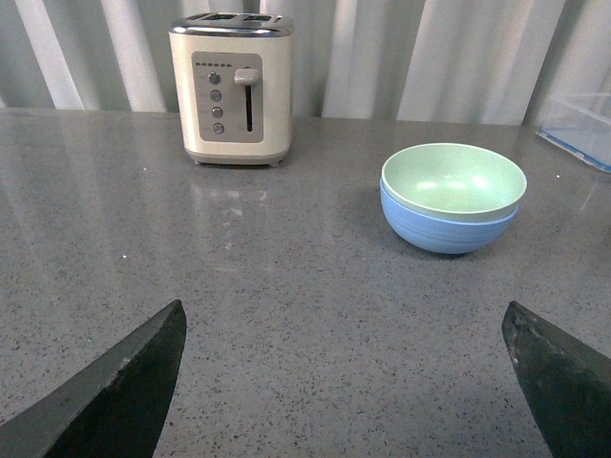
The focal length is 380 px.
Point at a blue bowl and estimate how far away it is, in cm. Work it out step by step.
Pixel: (430, 233)
Opposite edges: (384, 211), (500, 234)
Apparent span = √((500 - 384)² + (234 - 211)²) = 118 px
Real span ≈ 10.9 cm
Distance = focal length × real span / apparent span = 380 × 10.9 / 118 = 35.1 cm
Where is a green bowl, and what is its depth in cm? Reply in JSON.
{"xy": [454, 181], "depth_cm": 43.9}
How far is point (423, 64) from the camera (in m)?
0.721
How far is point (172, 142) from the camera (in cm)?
63.1
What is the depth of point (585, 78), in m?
0.723
